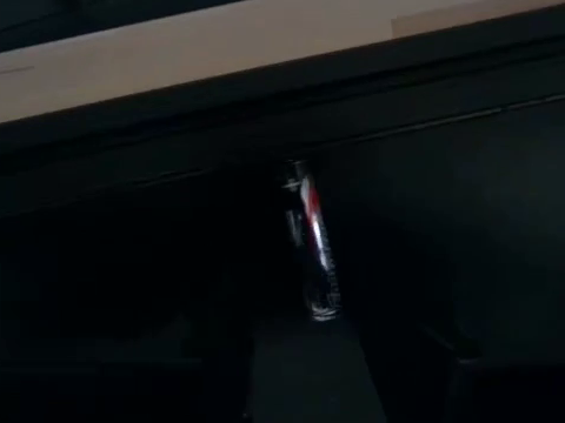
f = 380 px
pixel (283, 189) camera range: 95 millimetres
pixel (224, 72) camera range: 82 millimetres
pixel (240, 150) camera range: 81 millimetres
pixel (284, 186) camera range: 94 millimetres
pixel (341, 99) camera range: 82 millimetres
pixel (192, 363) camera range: 56 millimetres
